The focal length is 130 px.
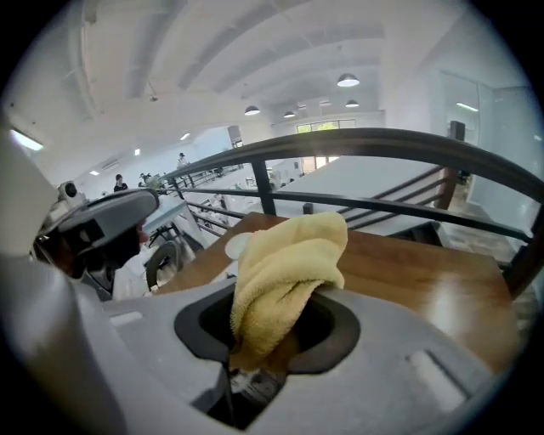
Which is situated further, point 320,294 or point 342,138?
point 342,138

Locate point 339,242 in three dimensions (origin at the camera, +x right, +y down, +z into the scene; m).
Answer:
(0.049, 0.020, 0.082)

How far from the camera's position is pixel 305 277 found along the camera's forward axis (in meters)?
0.069

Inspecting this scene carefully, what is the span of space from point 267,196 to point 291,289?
0.550 metres

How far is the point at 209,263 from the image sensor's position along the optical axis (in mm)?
363

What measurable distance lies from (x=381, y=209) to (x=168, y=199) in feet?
5.744

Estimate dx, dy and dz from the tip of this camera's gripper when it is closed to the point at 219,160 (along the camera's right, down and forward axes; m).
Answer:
(-0.259, -0.341, 0.529)

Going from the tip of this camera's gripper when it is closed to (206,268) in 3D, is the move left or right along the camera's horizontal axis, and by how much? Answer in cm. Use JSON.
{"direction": "left", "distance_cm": 18.5}

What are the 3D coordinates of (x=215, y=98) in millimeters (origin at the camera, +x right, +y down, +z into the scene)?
(-1957, -4178, 3529)

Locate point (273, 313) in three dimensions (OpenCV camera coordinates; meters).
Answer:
(0.003, 0.062, 0.067)

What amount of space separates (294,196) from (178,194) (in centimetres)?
154.7

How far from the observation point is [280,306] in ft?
0.224

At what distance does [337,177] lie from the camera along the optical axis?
1.617 metres

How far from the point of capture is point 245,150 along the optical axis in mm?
511

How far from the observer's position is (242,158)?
542 mm

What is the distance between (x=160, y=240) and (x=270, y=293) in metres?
2.647

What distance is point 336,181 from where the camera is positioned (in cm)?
163.6

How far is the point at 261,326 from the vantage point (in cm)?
6.7

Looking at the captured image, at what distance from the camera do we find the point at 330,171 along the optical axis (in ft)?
5.471

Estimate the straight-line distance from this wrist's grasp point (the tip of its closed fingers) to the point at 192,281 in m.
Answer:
0.329

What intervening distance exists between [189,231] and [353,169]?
2.561 m

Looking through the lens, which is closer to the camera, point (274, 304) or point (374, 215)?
point (274, 304)

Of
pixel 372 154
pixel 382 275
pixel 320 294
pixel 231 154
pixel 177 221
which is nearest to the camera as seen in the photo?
pixel 320 294

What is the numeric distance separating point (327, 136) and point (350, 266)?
0.354m

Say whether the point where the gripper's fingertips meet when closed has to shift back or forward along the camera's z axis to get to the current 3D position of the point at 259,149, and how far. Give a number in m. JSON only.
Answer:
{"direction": "forward", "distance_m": 0.362}

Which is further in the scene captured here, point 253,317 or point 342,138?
point 342,138

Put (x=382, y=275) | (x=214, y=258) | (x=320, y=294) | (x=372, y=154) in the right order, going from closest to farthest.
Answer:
(x=320, y=294) < (x=382, y=275) < (x=372, y=154) < (x=214, y=258)
